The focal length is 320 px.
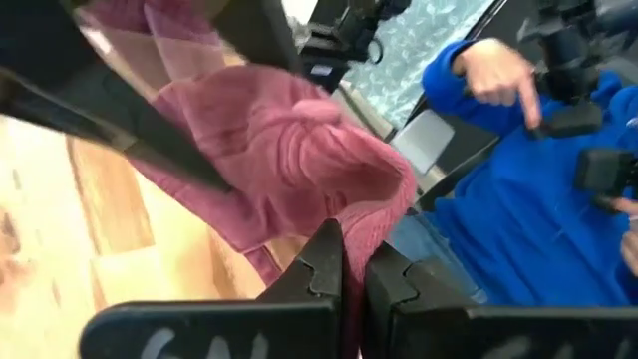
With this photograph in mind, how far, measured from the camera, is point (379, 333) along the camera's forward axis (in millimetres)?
69

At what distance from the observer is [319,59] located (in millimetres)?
599

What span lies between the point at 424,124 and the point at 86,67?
744mm

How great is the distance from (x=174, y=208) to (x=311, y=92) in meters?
0.20

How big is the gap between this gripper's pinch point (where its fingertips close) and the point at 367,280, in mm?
33

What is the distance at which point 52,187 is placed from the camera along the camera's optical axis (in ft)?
0.76

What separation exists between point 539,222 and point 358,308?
63.2cm

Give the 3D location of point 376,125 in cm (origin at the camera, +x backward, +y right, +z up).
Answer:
(-227.8, 38.7, 40.1)

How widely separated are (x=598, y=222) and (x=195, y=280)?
641 mm

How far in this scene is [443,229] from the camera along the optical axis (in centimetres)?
67.3

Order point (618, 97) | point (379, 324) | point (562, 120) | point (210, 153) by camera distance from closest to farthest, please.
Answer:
point (379, 324), point (210, 153), point (562, 120), point (618, 97)

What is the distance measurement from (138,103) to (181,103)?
0.03 meters

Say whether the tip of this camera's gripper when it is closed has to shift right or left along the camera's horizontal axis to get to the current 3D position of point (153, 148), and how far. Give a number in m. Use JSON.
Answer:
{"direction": "left", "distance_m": 0.061}

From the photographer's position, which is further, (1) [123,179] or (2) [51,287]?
(1) [123,179]

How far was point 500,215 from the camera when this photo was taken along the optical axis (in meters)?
0.61

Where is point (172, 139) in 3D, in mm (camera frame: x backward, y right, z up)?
(-101, -47, 14)

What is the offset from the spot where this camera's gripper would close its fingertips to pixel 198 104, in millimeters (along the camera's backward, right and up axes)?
(-13, -57, 49)

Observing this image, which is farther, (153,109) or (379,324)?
(153,109)

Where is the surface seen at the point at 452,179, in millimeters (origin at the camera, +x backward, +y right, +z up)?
(-874, 354, 6)

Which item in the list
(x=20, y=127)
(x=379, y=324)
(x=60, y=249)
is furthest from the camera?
(x=20, y=127)

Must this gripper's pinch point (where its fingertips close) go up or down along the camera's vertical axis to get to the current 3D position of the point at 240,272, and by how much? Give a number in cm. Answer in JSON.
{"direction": "down", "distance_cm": 5.3}

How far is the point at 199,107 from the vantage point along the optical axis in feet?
0.40

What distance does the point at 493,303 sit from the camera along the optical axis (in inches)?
22.36

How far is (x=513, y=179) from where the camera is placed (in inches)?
24.61

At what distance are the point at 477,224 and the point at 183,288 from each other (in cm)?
55.9

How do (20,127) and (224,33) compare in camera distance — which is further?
(20,127)

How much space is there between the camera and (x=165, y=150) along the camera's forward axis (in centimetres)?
10.0
